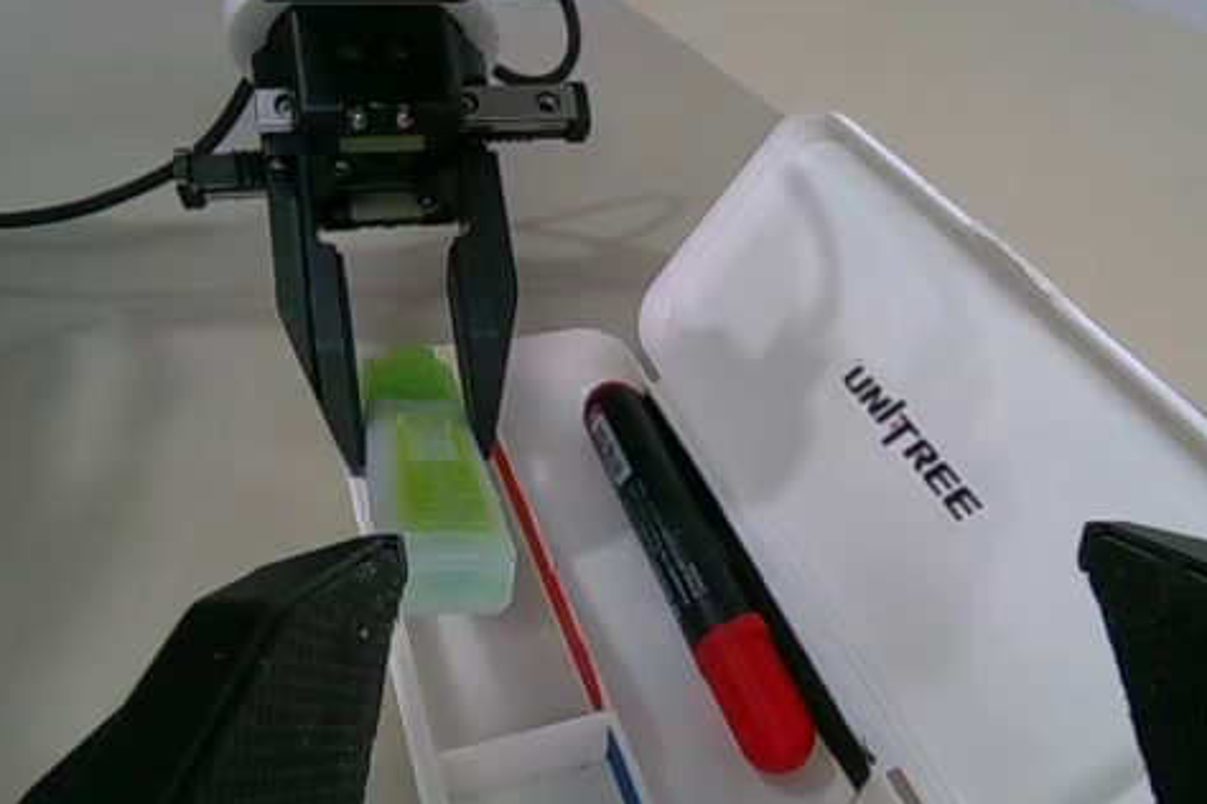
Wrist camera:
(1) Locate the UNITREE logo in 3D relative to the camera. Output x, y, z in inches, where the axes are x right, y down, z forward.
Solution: (2.1, -0.3, 8.9)
